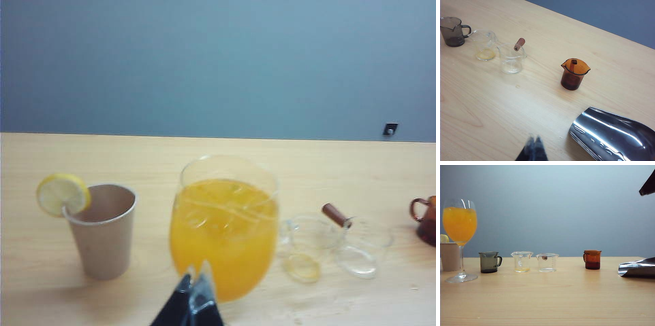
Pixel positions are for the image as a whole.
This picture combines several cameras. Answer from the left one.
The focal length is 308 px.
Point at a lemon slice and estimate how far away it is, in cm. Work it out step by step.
Location: (62, 194)
Endpoints: (37, 199), (88, 188)
Size in pixels = √((88 − 37)² + (199 − 188)²) = 52 px
Physical size ≈ 5.3 cm
Distance from the camera = focal length × physical size / size in pixels = 308 × 5.3 / 52 = 31.4 cm
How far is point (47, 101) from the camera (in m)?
1.74
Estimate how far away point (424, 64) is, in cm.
199.1
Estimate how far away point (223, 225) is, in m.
0.19
